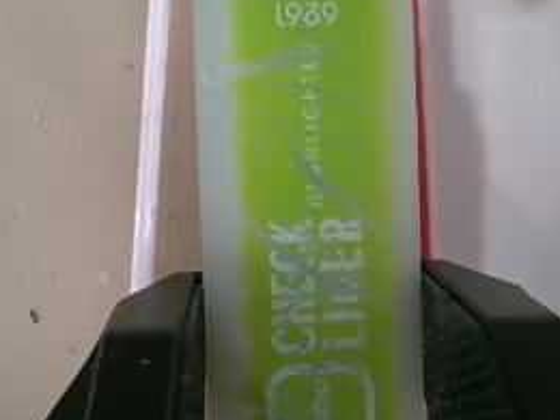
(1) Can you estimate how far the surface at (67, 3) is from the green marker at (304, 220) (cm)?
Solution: 7.4 cm.
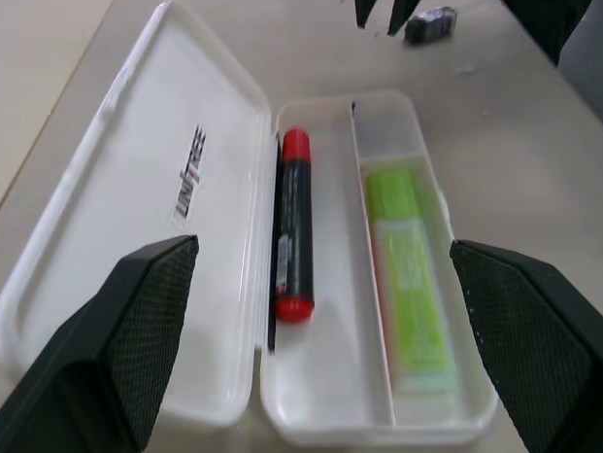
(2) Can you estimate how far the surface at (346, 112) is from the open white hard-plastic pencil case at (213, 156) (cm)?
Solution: 10.8 cm.
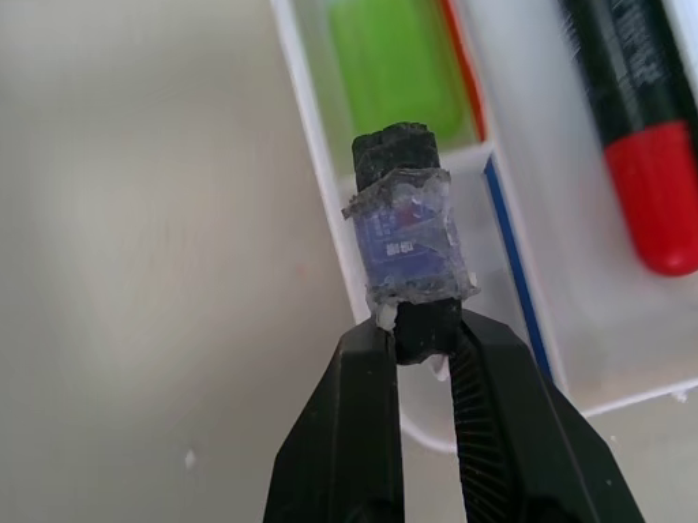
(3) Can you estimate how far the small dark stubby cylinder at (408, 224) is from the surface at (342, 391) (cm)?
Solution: 3.3 cm.
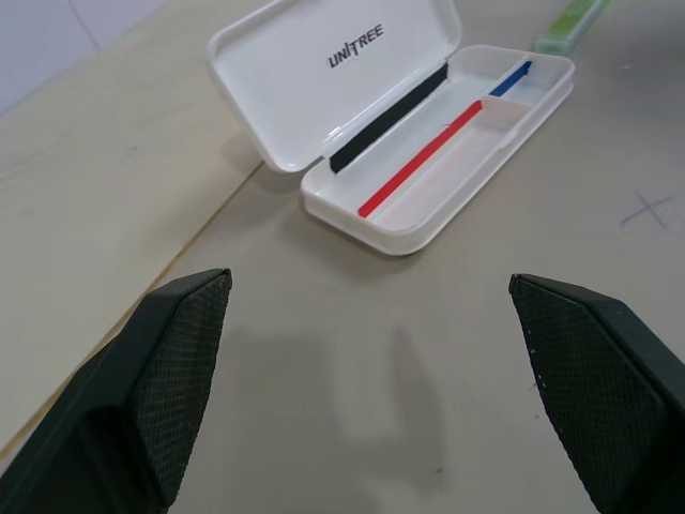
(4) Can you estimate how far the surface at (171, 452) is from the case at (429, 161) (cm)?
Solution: 23.2 cm.
